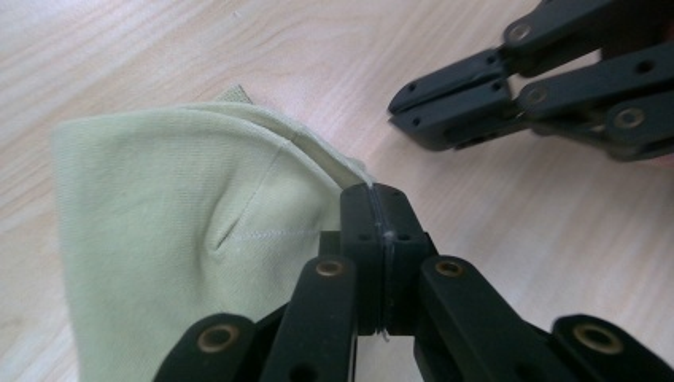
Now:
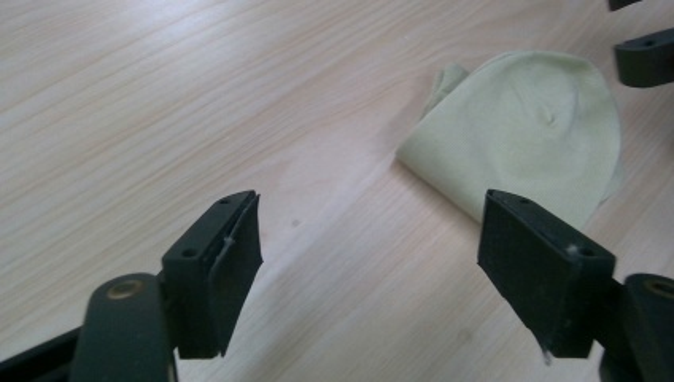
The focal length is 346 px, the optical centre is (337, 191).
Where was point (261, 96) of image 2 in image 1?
[16, 113]
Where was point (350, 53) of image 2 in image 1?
[155, 39]
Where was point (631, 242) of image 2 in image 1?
[497, 265]
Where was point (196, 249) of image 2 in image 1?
on the gripper
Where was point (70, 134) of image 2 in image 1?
out of view
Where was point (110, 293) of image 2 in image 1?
on the gripper
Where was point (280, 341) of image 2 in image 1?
out of view
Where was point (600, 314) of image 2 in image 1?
on the gripper
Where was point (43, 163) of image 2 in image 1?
out of view
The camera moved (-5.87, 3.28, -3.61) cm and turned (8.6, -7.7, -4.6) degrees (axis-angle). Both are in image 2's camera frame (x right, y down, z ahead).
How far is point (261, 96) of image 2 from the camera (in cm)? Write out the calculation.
In image 1: (16, 113)
Lens distortion: small
With the camera's turn undone = (16, 113) rotated by (-8.6, 7.7, 4.6) degrees = (104, 151)
Disparity in x = 104 − 261 = -157 px
Pixels from centre = 104 − 337 = -233 px
Depth = (focal length × move right − pixels from centre × move ahead) ÷ disparity = (346 × (-5.87) − (-233) × (-3.61)) ÷ (-157) = (-2031.02 − 841.13) ÷ (-157) = -2872.15 ÷ (-157) = 18.3 cm
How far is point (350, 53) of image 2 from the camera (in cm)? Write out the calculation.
In image 1: (155, 39)
Lens distortion: small
With the camera's turn undone = (155, 39) rotated by (-8.6, 7.7, 4.6) degrees = (228, 93)
Disparity in x = 228 − 350 = -122 px
Pixels from centre = 228 − 337 = -109 px
Depth = (focal length × move right − pixels from centre × move ahead) ÷ disparity = (346 × (-5.87) − (-109) × (-3.61)) ÷ (-122) = (-2031.02 − 393.49) ÷ (-122) = -2424.51 ÷ (-122) = 19.9 cm
